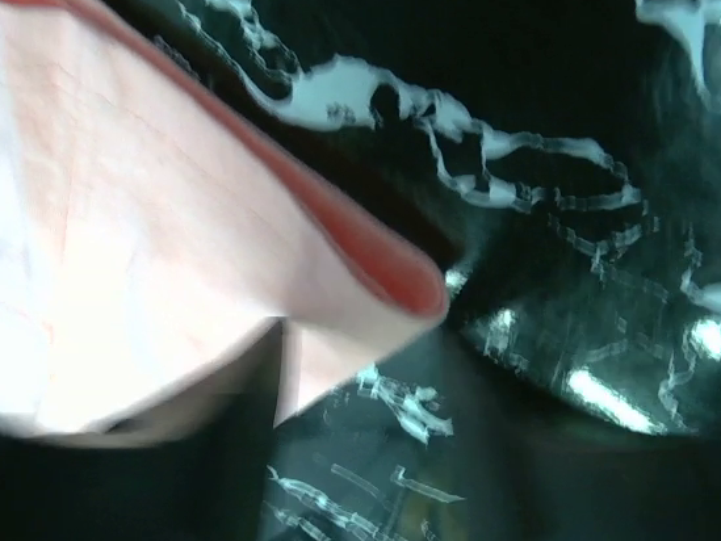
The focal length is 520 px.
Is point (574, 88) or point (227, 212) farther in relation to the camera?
point (227, 212)

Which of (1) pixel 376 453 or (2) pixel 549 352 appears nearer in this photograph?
(2) pixel 549 352

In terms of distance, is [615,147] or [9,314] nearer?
[615,147]

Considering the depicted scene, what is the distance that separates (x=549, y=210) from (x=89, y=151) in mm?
125

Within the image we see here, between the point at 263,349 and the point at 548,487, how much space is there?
0.073 meters

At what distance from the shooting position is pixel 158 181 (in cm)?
14.1

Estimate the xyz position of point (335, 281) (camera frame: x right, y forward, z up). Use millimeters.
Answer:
(-6, 131, -3)

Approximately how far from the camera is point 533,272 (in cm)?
12.5

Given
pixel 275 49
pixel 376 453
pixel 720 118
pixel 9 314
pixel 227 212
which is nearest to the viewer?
pixel 720 118

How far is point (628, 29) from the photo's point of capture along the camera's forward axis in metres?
0.085

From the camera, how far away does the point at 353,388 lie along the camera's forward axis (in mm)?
188

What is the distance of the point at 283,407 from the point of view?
131 millimetres

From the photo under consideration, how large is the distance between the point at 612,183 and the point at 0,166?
7.41 inches

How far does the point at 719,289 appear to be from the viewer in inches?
4.30

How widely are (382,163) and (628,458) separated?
0.090 m

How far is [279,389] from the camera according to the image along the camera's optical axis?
12.6cm

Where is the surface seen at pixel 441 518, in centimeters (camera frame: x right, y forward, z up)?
(3.7, 23.4, -11.3)

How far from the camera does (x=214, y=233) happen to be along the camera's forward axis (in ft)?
0.473

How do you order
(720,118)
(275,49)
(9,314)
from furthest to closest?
(9,314) > (275,49) > (720,118)

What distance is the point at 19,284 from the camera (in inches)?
9.14

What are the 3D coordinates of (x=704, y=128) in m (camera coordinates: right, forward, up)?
(0.062, 0.090, 0.026)

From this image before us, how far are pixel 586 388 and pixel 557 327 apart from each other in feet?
0.080
